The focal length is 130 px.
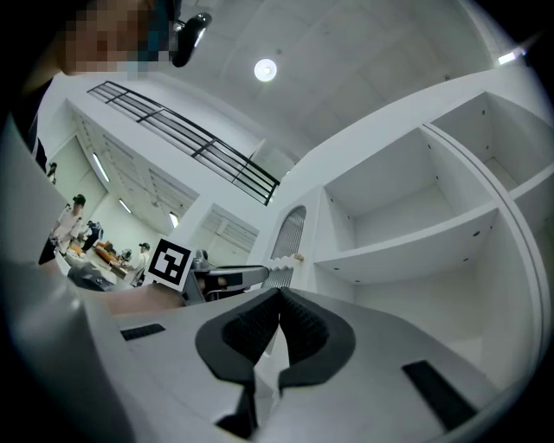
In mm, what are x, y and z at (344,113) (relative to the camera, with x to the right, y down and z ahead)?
(2011, -3334, 3154)

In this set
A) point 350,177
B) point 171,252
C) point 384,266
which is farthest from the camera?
point 350,177

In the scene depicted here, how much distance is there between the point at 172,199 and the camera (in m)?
2.576

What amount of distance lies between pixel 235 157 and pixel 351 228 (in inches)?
108.63

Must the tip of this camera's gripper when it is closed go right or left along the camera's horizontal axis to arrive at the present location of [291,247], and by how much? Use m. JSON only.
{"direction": "right", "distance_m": 0.049}

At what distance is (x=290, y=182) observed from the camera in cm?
214.3

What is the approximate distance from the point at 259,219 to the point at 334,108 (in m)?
4.131

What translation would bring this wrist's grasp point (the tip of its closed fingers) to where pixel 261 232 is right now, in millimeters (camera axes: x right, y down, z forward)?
(-245, 113, 1753)

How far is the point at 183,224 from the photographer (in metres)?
1.435

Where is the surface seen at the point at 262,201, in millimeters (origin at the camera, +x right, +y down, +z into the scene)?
(-330, -388, 2556)

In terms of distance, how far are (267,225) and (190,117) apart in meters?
3.582

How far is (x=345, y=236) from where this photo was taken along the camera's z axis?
1.591 ft

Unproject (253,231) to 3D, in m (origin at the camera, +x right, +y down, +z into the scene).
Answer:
(-0.414, 0.169, 2.037)

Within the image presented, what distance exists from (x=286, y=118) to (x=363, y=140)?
3685 mm

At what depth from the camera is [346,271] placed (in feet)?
1.072

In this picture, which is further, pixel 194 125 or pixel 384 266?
pixel 194 125

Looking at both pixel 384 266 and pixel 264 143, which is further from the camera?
pixel 264 143

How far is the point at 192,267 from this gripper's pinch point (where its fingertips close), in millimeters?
136

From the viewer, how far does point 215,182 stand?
1.837 m

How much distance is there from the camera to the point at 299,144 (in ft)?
12.517

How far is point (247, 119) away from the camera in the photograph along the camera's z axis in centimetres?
315.3

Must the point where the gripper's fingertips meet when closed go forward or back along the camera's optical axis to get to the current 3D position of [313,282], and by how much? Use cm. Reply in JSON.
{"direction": "forward", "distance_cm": 20.9}

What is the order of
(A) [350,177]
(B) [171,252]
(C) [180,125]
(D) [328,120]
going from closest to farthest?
(B) [171,252] → (A) [350,177] → (C) [180,125] → (D) [328,120]

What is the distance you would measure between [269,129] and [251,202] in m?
2.728

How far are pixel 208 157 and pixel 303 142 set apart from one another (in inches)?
121.51

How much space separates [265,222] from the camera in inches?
79.07

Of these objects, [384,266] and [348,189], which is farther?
[348,189]
